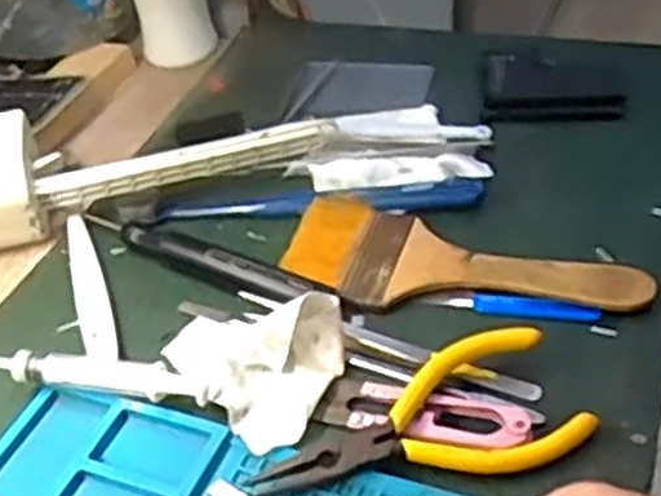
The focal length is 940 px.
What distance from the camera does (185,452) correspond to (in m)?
0.36

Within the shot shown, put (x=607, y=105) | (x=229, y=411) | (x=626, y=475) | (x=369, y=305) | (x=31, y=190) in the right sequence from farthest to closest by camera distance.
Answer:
(x=607, y=105) → (x=31, y=190) → (x=369, y=305) → (x=229, y=411) → (x=626, y=475)

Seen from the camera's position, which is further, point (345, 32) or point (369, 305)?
point (345, 32)

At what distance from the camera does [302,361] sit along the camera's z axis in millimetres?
398

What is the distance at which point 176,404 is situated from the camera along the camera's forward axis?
1.243 feet

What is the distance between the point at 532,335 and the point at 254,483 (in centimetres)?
12.4

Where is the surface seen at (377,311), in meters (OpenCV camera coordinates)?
(0.021, 0.028, 0.416)

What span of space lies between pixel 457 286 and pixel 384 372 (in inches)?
2.22

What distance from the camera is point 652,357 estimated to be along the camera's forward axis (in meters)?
0.39

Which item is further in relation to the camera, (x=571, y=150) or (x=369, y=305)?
(x=571, y=150)

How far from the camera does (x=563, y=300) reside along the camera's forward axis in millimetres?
405

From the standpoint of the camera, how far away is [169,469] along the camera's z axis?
35.7 centimetres

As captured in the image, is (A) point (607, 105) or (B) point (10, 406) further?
(A) point (607, 105)

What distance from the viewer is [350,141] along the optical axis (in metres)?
0.50

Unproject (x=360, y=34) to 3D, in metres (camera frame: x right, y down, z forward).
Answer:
(0.020, -0.143, 0.628)

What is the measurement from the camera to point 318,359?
0.40 m

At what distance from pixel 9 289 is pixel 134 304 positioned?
7.3 cm

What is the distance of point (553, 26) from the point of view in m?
2.42

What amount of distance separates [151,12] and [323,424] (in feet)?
1.10

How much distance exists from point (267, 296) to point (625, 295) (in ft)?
0.50

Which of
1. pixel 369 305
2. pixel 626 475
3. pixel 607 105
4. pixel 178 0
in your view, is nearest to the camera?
pixel 626 475

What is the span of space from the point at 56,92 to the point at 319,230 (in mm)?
211

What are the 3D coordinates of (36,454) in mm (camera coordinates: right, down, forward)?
(-117, 82, 370)
